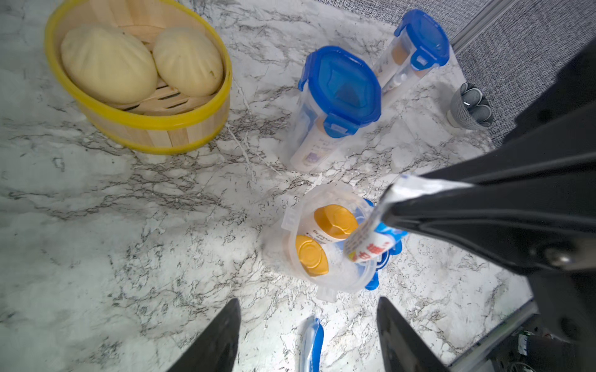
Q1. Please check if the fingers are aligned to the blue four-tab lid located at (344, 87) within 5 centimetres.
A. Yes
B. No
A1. B

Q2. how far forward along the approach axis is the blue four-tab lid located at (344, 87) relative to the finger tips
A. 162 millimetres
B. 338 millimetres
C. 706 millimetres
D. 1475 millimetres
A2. A

